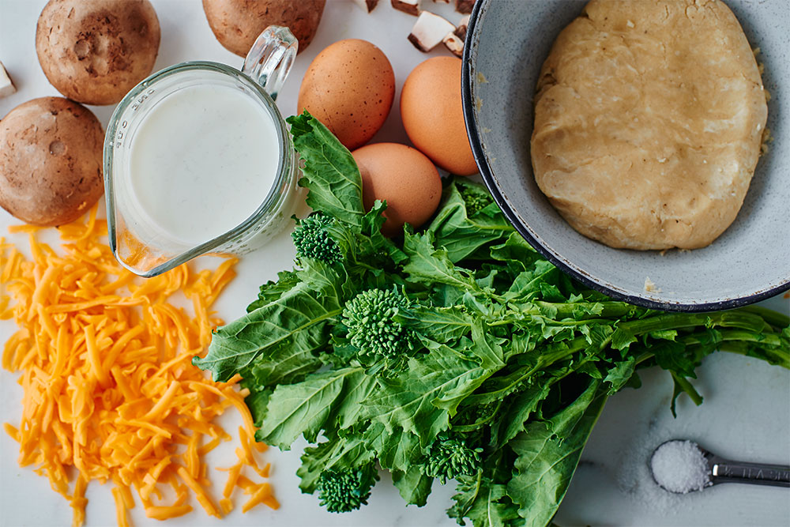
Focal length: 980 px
Quick one: depth of point column 717, row 434, in cm? Don't use digits.
Fifty-two centimetres
Quick one: depth of point column 451, row 1, in cm? Don't use digits.
Fifty-two centimetres
Quick one: depth of the white milk located at column 203, row 162, in cm? Don't use digits.
Forty-six centimetres
Quick one: depth of the broccoli rabe floret located at column 379, row 329, in cm? Don't use digits.
Forty-two centimetres
Quick one: depth of point column 218, row 397, in cm? Don't use digits.
Fifty-one centimetres
Quick one: depth of the brown egg located at column 437, row 114, in cm? Don't use digits.
Forty-seven centimetres
Not the pixel distance, the real one: how far is the broccoli rabe floret located at column 379, row 329 from the glass measuring cup located at column 120, row 144, in cm? Don't use digits.
Sixteen centimetres
Estimate the camera's range to the glass measuring cup located at column 120, row 144. (Unit: cm) Don't use digits.
Forty-seven centimetres
